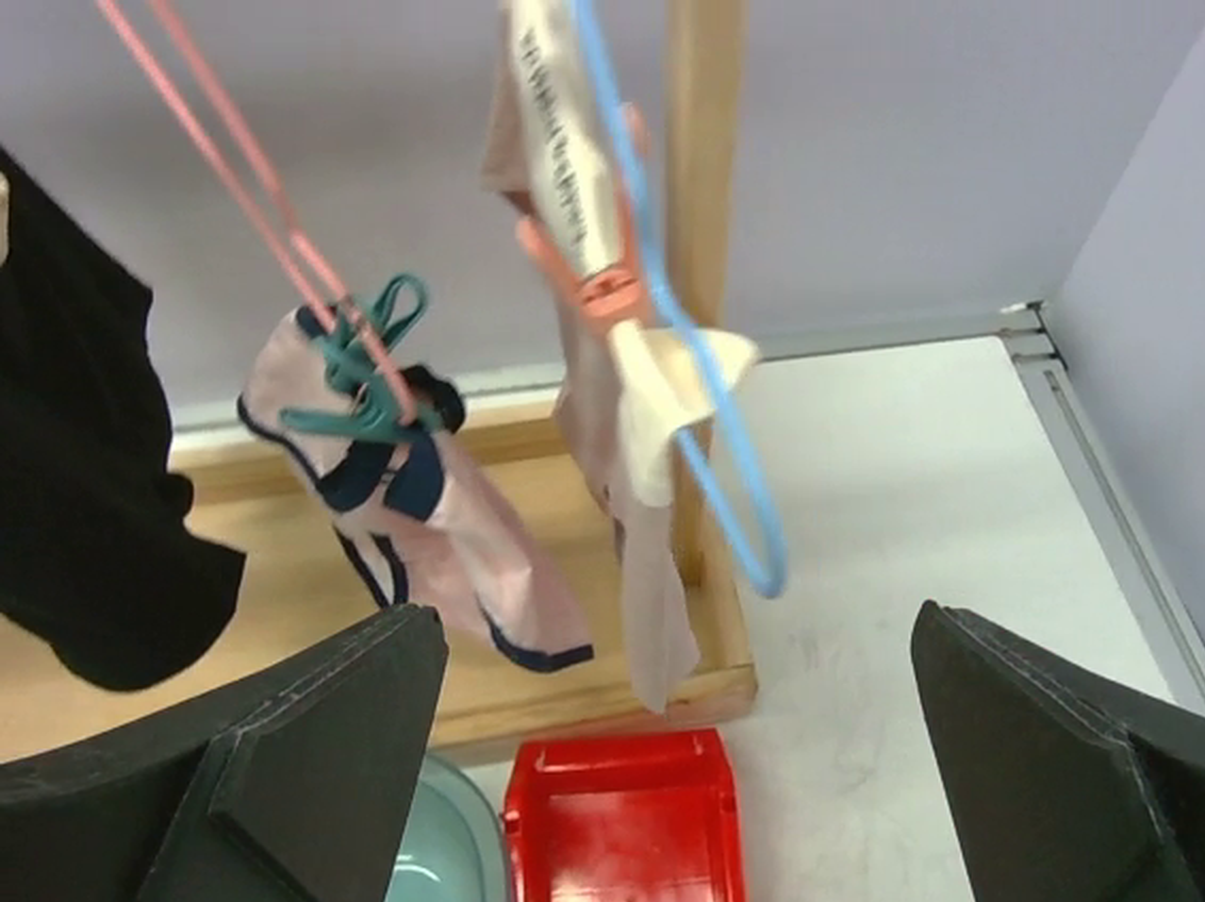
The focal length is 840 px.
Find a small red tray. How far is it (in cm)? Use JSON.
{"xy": [622, 824], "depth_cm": 50.4}
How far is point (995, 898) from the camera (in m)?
0.111
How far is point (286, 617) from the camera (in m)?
0.564
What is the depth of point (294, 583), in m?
0.578
